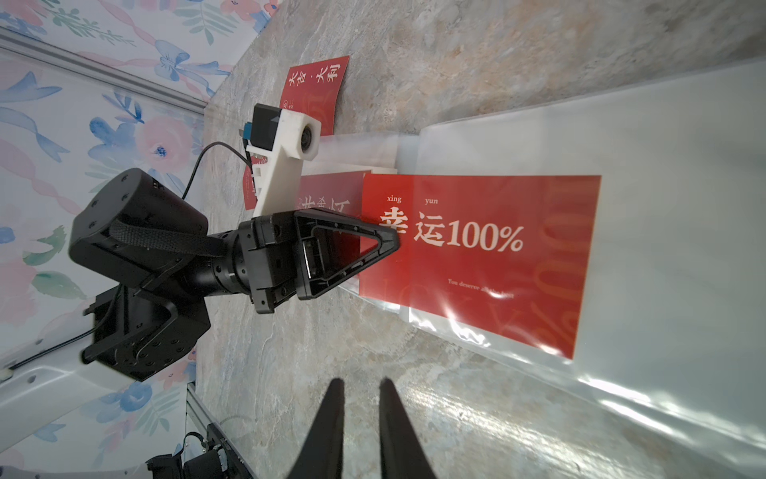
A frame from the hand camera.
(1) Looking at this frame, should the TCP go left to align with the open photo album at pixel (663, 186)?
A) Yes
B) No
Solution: B
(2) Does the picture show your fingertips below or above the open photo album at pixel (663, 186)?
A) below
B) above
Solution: A
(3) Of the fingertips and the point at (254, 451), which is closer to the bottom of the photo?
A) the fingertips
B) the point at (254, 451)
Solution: B
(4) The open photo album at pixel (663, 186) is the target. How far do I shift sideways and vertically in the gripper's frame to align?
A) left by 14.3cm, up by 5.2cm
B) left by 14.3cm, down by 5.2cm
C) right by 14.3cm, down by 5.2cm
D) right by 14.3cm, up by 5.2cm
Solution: D
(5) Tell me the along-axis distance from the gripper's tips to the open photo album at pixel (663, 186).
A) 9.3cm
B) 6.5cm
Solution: B
